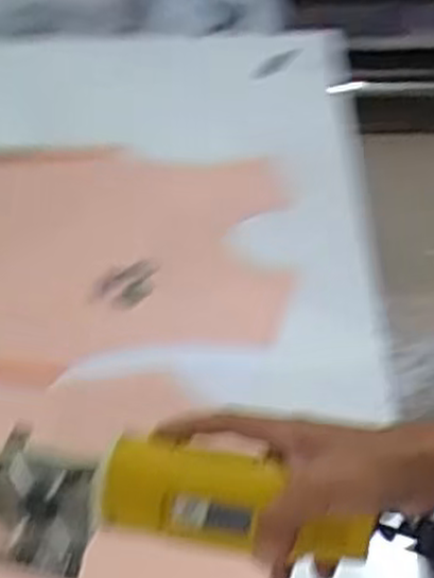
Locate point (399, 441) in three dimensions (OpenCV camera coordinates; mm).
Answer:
(105, 88, 467)

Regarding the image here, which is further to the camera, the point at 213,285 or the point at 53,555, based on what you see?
the point at 213,285

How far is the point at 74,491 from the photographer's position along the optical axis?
51.3 centimetres

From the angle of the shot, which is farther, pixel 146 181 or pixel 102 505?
pixel 146 181

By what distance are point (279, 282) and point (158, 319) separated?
162mm

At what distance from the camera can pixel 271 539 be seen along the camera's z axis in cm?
49.1

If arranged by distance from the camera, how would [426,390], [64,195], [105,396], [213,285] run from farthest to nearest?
[426,390], [64,195], [213,285], [105,396]

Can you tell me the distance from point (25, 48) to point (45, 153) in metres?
0.585

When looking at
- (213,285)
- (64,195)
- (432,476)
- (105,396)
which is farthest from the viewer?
(64,195)

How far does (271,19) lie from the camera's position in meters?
2.015

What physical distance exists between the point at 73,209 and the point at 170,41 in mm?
451

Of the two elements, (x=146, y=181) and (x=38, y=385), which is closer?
(x=38, y=385)

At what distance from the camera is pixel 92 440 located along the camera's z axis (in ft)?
3.104

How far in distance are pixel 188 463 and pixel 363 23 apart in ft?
8.349

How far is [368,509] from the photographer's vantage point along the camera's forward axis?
0.480 meters

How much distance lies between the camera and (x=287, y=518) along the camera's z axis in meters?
0.485

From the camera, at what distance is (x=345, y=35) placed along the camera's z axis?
279.0cm

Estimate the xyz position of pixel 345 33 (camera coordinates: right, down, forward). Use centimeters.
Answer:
(43.5, -86.0, 281.3)

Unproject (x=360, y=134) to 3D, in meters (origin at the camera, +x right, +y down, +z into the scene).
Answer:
(0.450, -0.483, 2.596)

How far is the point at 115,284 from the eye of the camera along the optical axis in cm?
106.7

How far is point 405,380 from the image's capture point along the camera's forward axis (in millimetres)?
2010

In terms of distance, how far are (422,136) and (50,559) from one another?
249.1 cm

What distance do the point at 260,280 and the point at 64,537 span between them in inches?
23.29
